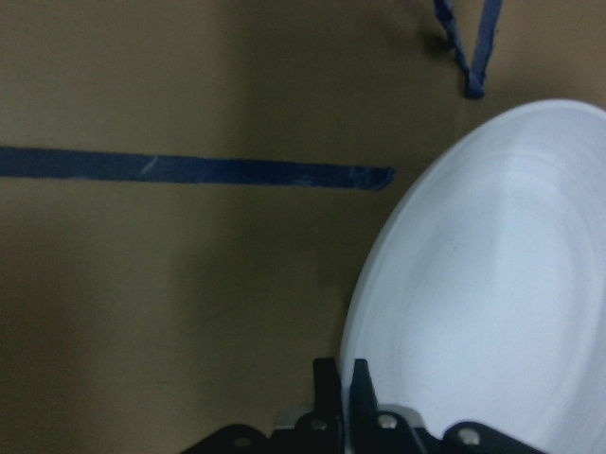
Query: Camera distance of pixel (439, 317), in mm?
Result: 213 millimetres
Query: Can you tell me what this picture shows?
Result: A black gripper is at the rim of a white, round dish on a brownish surface marked with strips of dark blue tape.
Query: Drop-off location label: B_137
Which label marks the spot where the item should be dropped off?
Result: B_137
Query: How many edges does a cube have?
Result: 12 edges
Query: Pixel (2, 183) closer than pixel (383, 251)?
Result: yep
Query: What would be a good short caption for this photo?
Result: Gripper at the rim of a white dish
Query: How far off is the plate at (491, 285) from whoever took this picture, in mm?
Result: 217 millimetres
